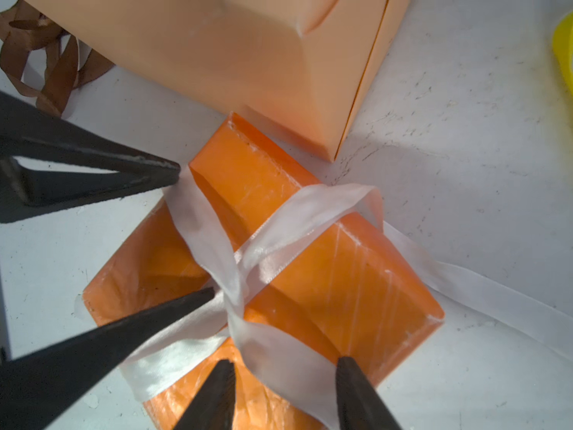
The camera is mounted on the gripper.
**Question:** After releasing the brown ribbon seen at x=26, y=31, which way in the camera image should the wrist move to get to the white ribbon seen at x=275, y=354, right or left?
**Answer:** right

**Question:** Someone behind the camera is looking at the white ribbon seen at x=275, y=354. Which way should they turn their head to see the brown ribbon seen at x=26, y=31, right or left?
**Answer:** left

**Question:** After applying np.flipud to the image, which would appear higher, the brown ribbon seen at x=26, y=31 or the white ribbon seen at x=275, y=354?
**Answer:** the white ribbon

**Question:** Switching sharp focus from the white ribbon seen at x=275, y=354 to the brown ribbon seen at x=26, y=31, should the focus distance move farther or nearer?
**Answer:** farther

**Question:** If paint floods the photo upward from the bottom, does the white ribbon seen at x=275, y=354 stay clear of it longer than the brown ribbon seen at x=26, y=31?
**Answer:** no

